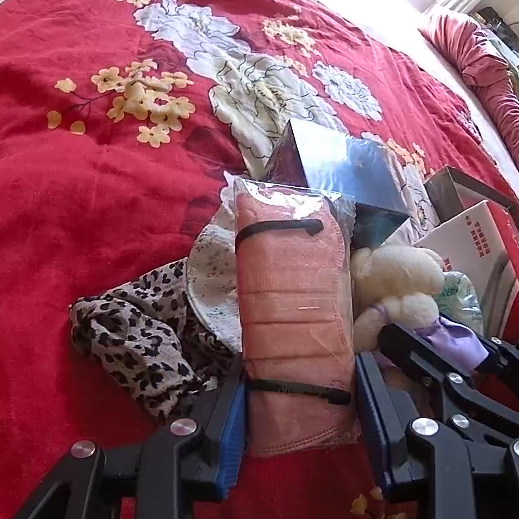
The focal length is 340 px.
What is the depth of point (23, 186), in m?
0.136
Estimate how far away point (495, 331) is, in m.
0.234
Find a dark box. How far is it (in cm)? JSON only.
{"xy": [314, 156], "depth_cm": 20.1}
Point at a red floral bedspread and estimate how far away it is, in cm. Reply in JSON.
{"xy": [59, 156], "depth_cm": 16.2}
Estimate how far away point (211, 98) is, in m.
0.252
